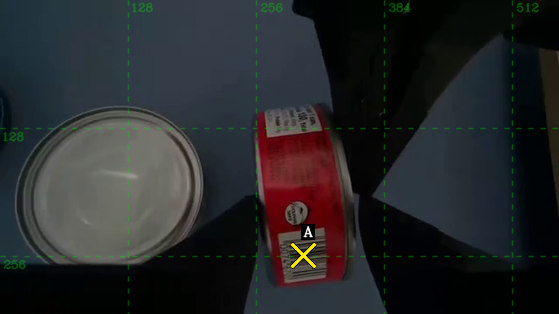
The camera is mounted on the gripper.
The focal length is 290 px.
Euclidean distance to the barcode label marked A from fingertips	2 cm
